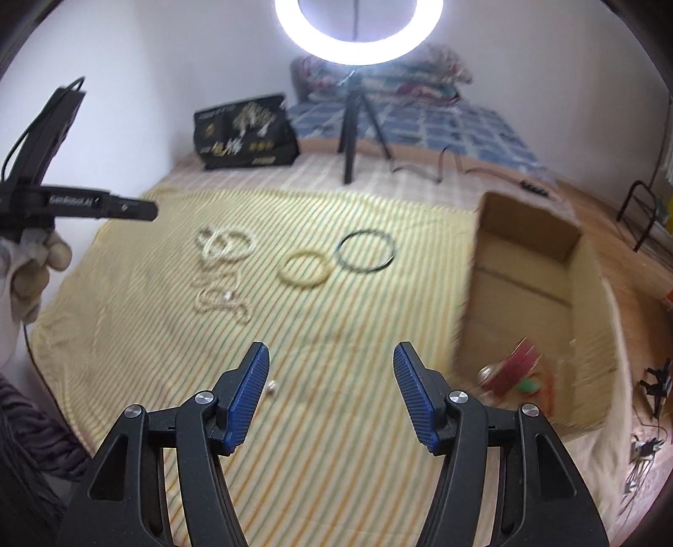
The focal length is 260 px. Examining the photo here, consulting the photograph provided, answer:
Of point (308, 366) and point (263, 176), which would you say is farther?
point (263, 176)

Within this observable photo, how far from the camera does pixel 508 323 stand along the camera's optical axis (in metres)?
0.22

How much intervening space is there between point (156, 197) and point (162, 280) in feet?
0.95

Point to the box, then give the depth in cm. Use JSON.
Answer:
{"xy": [526, 236], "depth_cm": 27.5}

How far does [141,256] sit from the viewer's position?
1.101ft

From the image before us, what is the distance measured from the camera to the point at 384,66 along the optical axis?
798 mm

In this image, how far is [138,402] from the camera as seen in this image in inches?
7.59

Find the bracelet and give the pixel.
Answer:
(306, 269)

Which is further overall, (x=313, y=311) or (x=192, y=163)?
(x=192, y=163)

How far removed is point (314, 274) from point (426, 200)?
22.3 cm

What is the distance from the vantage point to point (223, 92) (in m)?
0.62

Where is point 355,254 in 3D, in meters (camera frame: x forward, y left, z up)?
(0.303, -0.028, 0.029)

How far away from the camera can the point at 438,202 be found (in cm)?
36.8

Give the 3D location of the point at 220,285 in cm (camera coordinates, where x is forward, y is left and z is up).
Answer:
(28.7, 13.2, -0.7)

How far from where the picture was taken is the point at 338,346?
22.9cm

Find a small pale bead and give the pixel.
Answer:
[271,386]

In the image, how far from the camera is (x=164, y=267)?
316 mm

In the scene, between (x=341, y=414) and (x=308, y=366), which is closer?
(x=341, y=414)

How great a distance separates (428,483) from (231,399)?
0.568 feet

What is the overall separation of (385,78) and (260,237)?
1.01 meters
